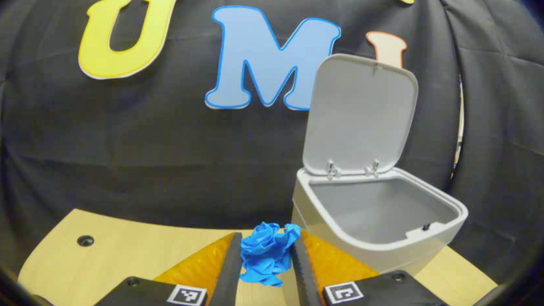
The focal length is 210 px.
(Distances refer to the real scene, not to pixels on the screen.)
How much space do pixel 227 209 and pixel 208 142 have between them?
0.240m

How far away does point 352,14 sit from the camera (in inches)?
22.02

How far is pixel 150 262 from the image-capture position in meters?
0.361

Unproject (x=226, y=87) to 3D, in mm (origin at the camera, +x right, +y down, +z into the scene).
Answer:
(-119, -195, 514)

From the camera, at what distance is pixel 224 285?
79mm

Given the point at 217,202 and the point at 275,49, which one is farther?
the point at 217,202

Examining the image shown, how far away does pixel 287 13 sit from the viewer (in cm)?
50.8

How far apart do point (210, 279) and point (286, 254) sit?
0.213ft

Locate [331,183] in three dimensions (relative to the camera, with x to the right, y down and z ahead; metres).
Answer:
(0.099, 0.058, 0.335)

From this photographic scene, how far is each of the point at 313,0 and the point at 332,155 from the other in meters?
0.615

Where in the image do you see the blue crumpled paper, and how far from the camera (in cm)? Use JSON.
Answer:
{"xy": [266, 256], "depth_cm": 13.1}

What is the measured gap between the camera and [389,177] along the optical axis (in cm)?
36.2

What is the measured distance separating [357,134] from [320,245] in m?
0.258

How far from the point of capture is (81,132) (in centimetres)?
41.6

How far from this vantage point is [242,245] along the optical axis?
13.2 cm

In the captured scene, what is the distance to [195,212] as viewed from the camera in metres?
0.584

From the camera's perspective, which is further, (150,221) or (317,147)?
(150,221)
